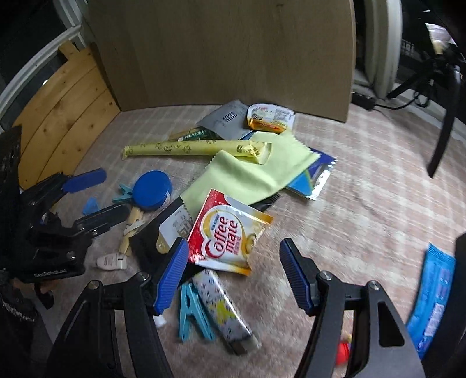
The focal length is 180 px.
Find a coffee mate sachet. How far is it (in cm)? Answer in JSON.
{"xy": [230, 235], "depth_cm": 14.2}
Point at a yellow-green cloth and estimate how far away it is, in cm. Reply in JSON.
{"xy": [256, 171], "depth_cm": 16.8}
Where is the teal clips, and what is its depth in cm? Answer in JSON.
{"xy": [192, 308], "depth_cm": 12.1}
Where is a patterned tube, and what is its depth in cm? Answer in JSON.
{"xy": [224, 308], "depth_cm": 11.8}
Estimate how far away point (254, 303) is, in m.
0.123
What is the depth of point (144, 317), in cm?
4.8
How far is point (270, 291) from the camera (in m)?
0.125
